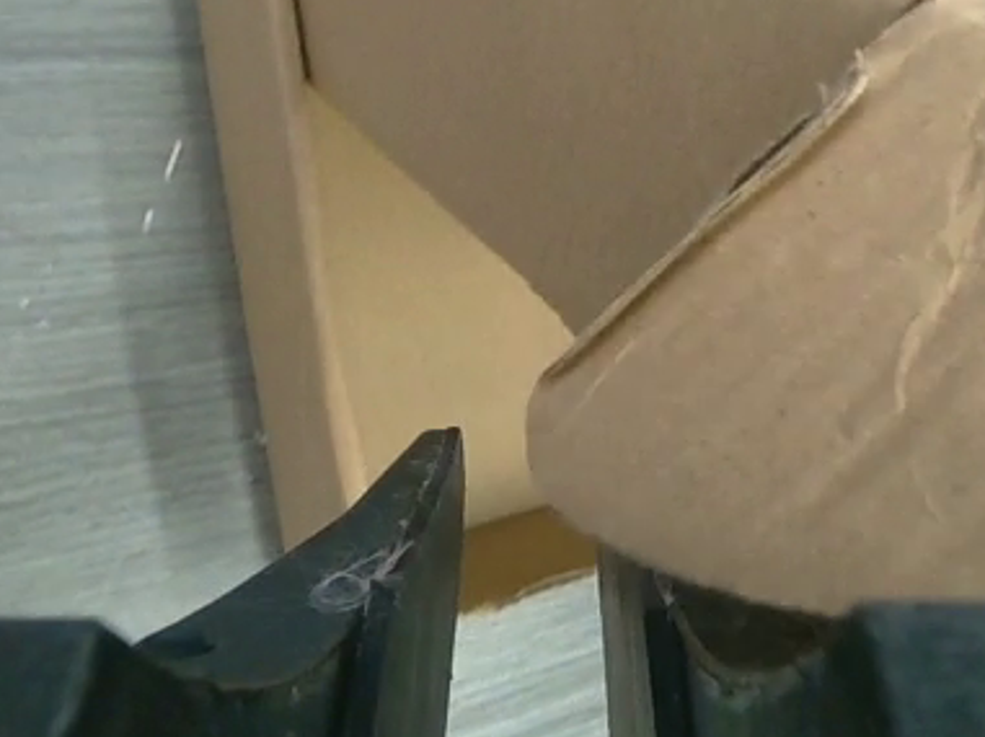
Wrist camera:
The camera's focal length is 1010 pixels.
fingertips → the cardboard at pixel (926, 190) (metres)	0.08
